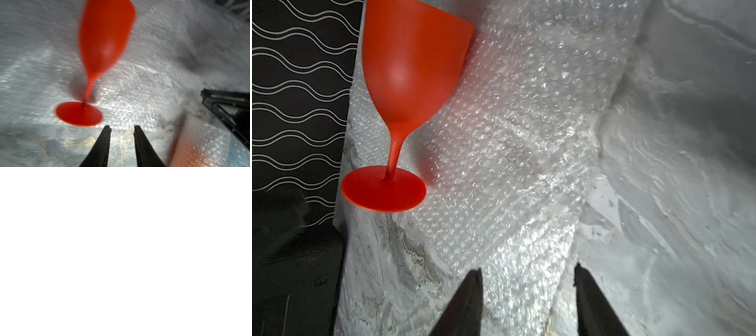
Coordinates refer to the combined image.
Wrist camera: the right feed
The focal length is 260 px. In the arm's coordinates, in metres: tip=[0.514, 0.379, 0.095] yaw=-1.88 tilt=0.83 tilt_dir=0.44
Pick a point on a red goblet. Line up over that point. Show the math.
Red goblet: at (411, 63)
Where the gripper would land: (609, 242)
Offset right in the image ≈ -0.126 m
Offset up in the image ≈ 0.113 m
Image right, in the arm's axes = (cos(yaw), sin(yaw)) = (cos(-1.88), sin(-1.88)) = (-0.304, -0.953)
Image up, in the arm's axes = (-sin(yaw), cos(yaw)) = (0.953, -0.304)
Move = offset right × image right + offset up × image up = -0.126 × (-0.304, -0.953) + 0.113 × (0.953, -0.304) = (0.146, 0.086) m
Goal = tip + move = (0.514, 0.379) + (0.146, 0.086) = (0.660, 0.465) m
Length of the move = √(0.146² + 0.086²) = 0.169 m
Lined up before the move (within 0.02 m)? 0.169 ≥ 0.02, so no
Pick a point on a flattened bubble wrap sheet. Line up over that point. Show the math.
Flattened bubble wrap sheet: at (532, 111)
Where the gripper would land: (609, 242)
Offset right in the image ≈ -0.056 m
Offset up in the image ≈ 0.080 m
Image right, in the arm's axes = (cos(yaw), sin(yaw)) = (cos(-1.88), sin(-1.88)) = (-0.304, -0.953)
Image up, in the arm's axes = (-sin(yaw), cos(yaw)) = (0.953, -0.304)
Move = offset right × image right + offset up × image up = -0.056 × (-0.304, -0.953) + 0.080 × (0.953, -0.304) = (0.093, 0.029) m
Goal = tip + move = (0.514, 0.379) + (0.093, 0.029) = (0.607, 0.408) m
Length of the move = √(0.093² + 0.029²) = 0.097 m
Lined up before the move (within 0.02 m)? 0.097 ≥ 0.02, so no
